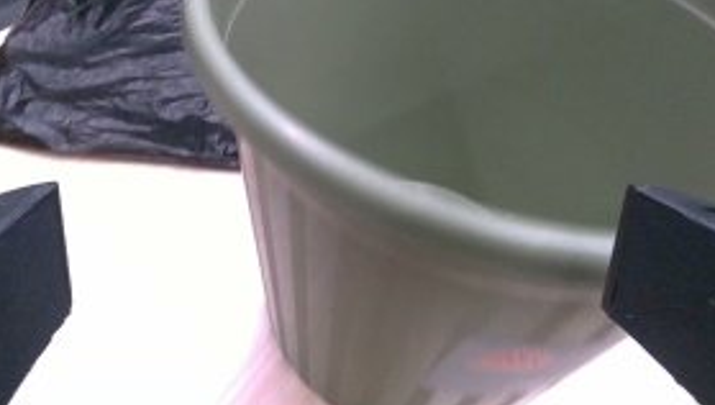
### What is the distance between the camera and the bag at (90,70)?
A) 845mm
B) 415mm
B

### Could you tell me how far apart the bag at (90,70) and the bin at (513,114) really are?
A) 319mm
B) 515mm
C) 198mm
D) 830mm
A

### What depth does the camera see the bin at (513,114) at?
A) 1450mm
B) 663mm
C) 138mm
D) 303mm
D

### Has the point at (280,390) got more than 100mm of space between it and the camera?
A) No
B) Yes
B

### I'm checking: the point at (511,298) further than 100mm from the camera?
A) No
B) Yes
B

